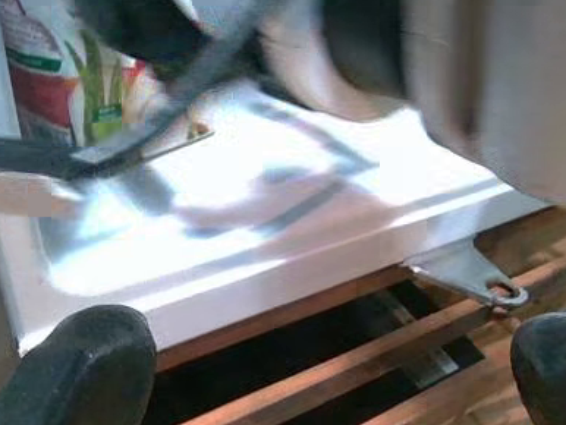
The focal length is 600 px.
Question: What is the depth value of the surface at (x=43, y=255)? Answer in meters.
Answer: 0.177 meters

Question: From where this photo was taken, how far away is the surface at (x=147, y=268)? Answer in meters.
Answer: 0.191 meters

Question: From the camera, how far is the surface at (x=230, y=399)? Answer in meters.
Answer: 0.218 meters

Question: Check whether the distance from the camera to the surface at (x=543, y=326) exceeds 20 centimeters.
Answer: no

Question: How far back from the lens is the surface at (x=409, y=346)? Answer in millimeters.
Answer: 226 millimeters

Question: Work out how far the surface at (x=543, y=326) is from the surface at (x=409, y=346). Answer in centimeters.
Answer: 13.7 centimeters

